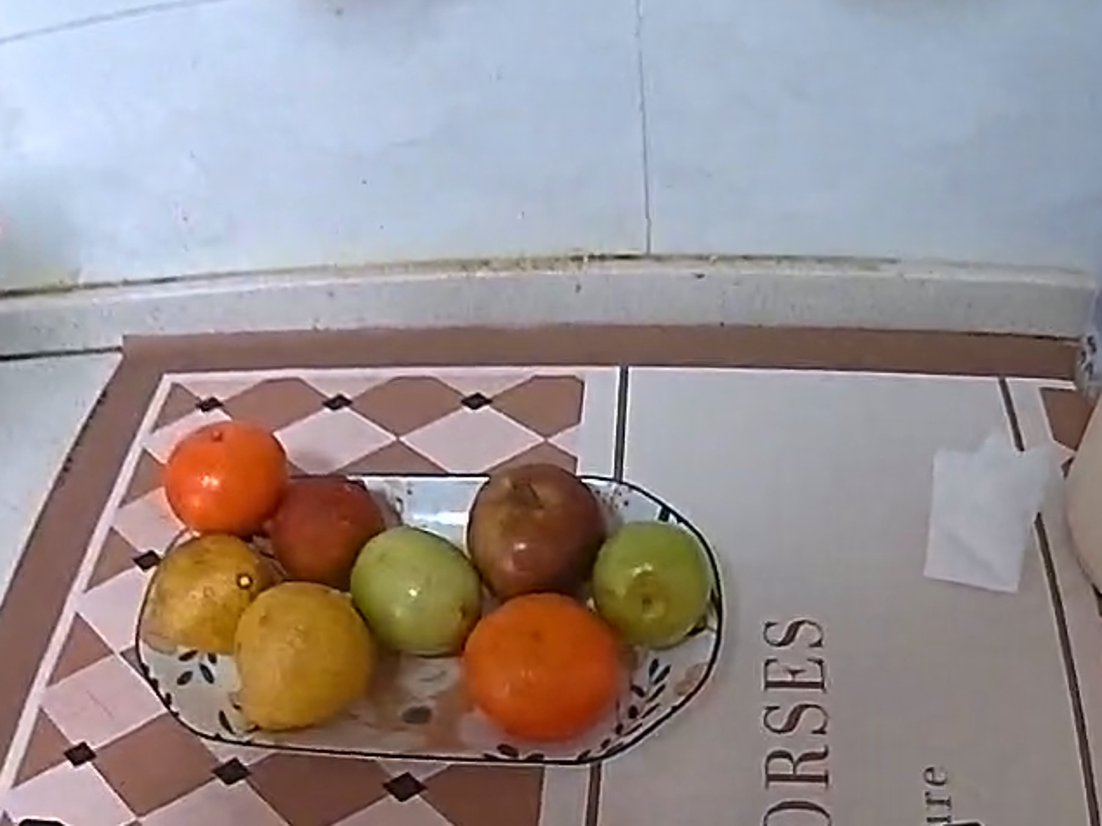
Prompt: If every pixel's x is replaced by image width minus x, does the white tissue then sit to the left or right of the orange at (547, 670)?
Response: left

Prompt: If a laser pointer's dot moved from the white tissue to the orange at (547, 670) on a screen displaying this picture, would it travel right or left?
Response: left

